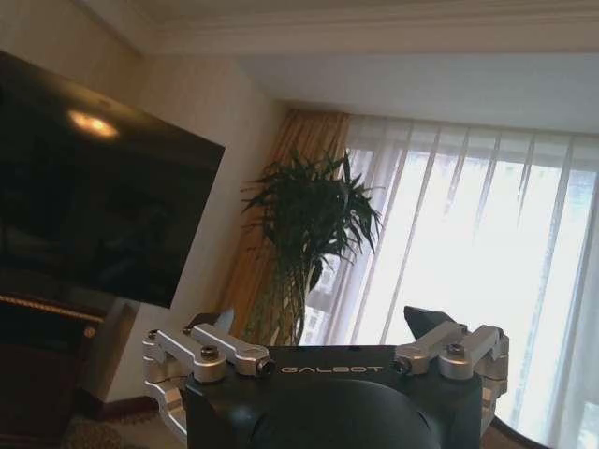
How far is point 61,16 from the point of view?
7.063ft

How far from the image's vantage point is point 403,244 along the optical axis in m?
2.39

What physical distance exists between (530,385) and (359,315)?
38.77 inches

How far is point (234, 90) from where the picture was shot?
91.33 inches

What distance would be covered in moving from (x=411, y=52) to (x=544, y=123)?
0.92 m

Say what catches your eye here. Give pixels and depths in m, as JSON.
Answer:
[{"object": "dark screen", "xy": [85, 215], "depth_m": 1.746}]

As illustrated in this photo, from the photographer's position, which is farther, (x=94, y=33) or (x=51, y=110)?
(x=94, y=33)

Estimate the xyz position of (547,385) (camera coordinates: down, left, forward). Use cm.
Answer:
(82.9, -128.9, 190.8)

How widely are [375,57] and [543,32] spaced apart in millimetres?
709

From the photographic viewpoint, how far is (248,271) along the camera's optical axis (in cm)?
260.6

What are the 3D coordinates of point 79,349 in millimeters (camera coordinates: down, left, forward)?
(536, 976, 1606)

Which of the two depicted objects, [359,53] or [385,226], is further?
[385,226]

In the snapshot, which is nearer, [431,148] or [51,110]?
[51,110]

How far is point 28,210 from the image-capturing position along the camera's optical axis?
1.66 metres

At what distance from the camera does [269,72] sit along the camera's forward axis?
7.573 feet

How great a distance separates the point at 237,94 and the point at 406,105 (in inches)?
42.03

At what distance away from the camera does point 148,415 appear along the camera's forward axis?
7.117 feet

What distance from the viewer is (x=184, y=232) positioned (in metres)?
1.93
